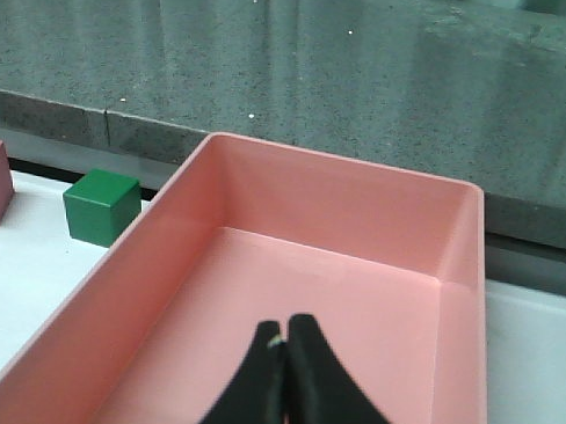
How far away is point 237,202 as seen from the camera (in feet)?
1.718

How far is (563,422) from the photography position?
1.322ft

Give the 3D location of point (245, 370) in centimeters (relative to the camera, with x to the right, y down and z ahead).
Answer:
(-0.6, 2.6, 9.2)

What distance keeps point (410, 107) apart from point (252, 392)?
0.550 m

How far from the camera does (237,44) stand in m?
0.709

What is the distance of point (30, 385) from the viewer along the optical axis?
302 millimetres

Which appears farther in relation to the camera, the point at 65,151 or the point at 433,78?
the point at 433,78

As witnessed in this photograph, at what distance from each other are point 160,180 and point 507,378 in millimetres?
353

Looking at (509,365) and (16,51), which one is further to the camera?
(16,51)

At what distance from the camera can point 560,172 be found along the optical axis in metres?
0.506

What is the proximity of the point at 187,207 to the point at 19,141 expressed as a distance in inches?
9.50

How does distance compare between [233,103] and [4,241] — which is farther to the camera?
[233,103]

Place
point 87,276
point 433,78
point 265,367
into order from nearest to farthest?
point 265,367, point 87,276, point 433,78

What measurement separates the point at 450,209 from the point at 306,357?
1.303 ft

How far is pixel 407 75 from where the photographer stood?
26.37 inches

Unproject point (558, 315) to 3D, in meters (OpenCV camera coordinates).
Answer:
(0.237, 0.089, 0.489)

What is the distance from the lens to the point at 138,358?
0.411m

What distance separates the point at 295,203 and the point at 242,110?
11.6cm

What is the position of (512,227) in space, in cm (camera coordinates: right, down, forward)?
(19.3, 1.3, 47.9)

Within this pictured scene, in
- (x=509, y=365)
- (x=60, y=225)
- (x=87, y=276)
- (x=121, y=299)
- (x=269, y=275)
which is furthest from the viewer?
(x=60, y=225)

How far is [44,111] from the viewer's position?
54.8cm

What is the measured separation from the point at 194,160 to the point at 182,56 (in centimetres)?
24.7

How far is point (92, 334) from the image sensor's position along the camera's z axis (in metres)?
0.353
